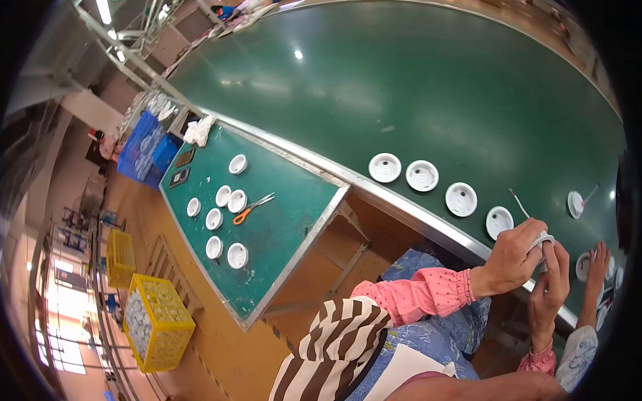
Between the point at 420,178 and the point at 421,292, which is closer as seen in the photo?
the point at 421,292

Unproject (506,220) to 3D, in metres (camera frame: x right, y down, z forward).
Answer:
(0.396, 0.041, 0.315)

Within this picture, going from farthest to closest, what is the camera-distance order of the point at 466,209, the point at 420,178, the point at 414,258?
the point at 414,258, the point at 420,178, the point at 466,209

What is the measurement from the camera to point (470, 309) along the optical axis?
0.397 meters

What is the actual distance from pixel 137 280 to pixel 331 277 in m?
1.554

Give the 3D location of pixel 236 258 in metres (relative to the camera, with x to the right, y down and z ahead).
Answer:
(-0.239, 0.167, 0.549)

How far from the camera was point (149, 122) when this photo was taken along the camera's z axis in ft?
5.517

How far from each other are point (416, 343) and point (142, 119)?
3018mm

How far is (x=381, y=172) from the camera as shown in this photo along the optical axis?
1.547 feet

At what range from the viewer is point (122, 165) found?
1.527 meters

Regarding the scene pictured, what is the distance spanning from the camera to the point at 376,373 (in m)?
0.154

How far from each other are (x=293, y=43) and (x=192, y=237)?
6580 mm

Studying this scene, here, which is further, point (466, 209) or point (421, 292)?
point (466, 209)

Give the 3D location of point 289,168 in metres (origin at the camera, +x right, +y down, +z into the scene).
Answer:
(-0.092, -0.094, 0.605)

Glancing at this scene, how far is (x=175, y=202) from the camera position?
803 millimetres

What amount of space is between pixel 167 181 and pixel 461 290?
1.220 meters

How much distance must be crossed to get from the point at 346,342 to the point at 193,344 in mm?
2067

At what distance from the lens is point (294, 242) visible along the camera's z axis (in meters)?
0.519

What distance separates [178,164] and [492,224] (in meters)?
1.235

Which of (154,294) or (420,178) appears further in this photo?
(154,294)

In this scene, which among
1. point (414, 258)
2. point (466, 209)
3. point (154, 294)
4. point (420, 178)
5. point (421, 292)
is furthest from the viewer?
point (154, 294)

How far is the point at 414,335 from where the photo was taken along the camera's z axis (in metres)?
0.226

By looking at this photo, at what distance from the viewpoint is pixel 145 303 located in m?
1.005
